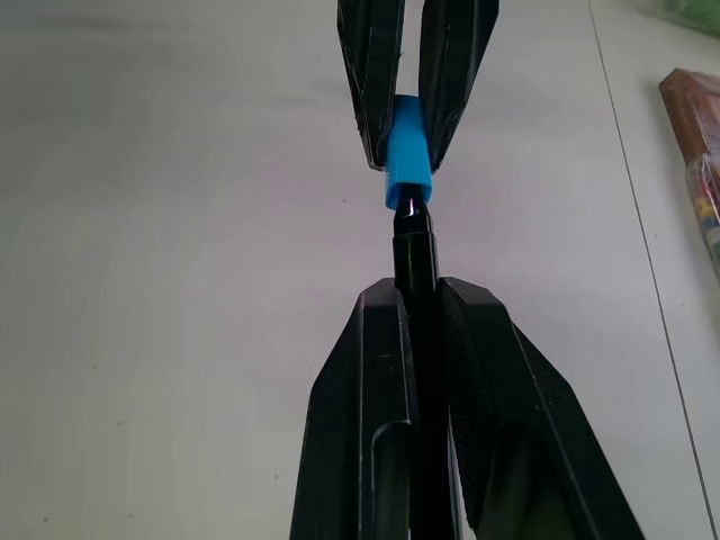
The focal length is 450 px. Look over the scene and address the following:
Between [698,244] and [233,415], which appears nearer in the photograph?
[233,415]

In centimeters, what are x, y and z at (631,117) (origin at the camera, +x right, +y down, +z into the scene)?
(19.4, -10.6, 30.7)

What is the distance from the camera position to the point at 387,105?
10.5 centimetres

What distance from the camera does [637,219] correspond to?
0.897ft

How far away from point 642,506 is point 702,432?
5.5cm

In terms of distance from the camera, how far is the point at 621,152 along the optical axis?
0.990 ft

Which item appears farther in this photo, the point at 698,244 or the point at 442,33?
the point at 698,244

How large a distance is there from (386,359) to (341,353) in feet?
0.037

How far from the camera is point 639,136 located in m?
0.298

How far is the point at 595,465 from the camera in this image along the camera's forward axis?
0.185ft

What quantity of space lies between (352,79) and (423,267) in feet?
0.165

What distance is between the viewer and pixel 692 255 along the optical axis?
258mm

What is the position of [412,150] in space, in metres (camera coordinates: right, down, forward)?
(0.013, -0.028, 0.103)

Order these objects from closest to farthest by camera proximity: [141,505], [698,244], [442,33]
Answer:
1. [442,33]
2. [141,505]
3. [698,244]

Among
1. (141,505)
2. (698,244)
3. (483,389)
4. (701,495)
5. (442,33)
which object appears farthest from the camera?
(698,244)

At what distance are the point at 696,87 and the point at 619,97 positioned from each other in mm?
55

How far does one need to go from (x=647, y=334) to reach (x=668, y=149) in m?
0.147

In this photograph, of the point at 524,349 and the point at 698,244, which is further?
the point at 698,244

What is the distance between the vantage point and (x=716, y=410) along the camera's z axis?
222 millimetres

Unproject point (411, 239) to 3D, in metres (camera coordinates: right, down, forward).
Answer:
(0.012, -0.006, 0.095)

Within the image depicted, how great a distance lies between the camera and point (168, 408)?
16.9 cm

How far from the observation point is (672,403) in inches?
8.61

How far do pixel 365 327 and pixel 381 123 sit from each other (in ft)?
0.177
